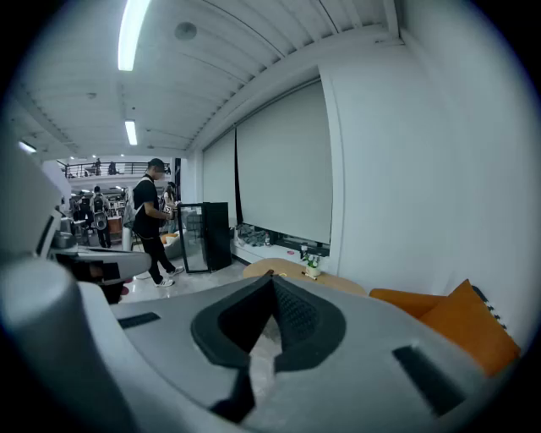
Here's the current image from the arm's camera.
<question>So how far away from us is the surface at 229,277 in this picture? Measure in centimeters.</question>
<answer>164.9</answer>
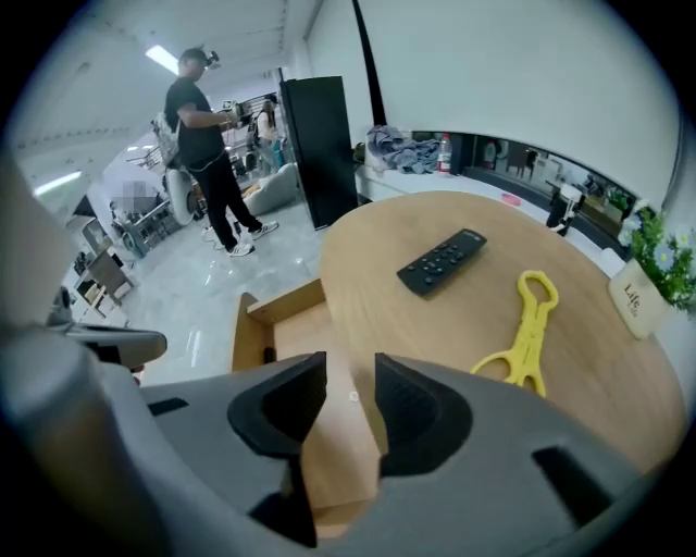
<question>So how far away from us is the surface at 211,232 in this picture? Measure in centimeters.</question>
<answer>186.8</answer>
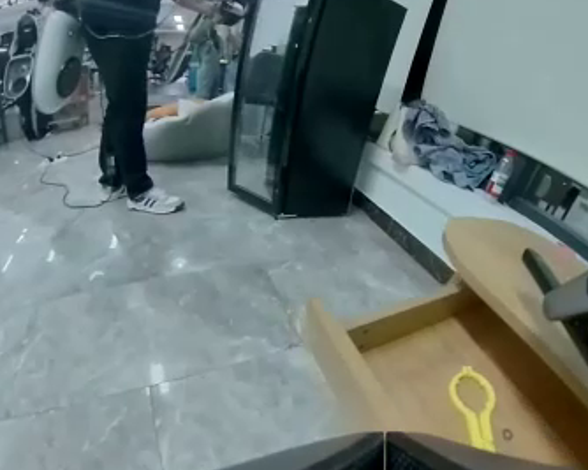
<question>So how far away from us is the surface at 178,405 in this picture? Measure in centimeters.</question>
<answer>52.0</answer>
